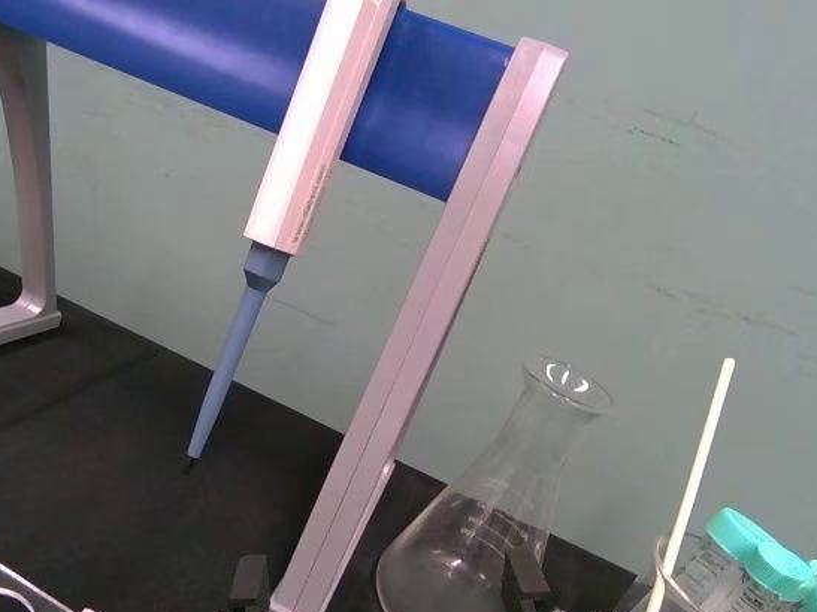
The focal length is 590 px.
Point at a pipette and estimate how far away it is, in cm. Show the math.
Location: (353, 26)
Edges: (250, 219), (302, 239)
Span in pixels = √((302 − 250)² + (239 − 219)²) = 56 px
True span ≈ 2.2 cm
Distance = focal length × true span ÷ span in pixels = 590 × 2.2 ÷ 56 = 23.2 cm
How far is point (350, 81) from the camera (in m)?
0.226
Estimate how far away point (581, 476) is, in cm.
66.7
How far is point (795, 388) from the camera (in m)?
0.569
